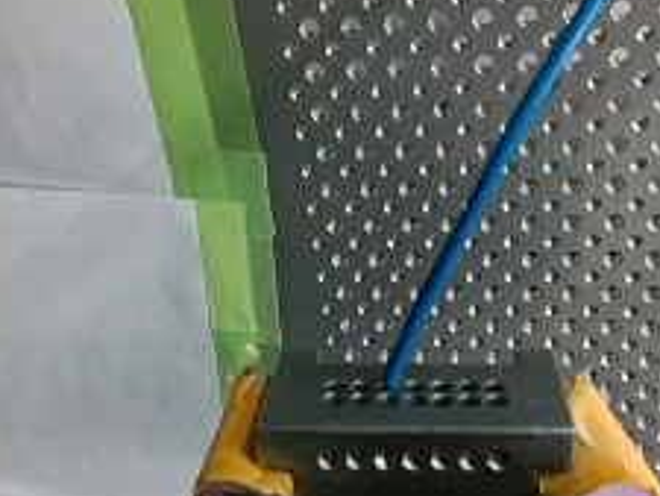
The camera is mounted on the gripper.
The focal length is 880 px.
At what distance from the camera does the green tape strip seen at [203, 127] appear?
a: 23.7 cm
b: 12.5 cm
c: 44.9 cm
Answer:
c
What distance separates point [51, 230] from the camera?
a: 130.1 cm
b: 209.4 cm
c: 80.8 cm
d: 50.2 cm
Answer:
d
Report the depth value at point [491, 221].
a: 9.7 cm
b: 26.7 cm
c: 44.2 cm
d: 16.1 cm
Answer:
c
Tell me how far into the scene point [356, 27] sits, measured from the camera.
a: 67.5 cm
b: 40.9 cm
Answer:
b
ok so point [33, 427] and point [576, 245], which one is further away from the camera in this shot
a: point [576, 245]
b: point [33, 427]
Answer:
b
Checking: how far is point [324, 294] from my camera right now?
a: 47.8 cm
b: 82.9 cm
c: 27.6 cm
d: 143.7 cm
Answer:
a
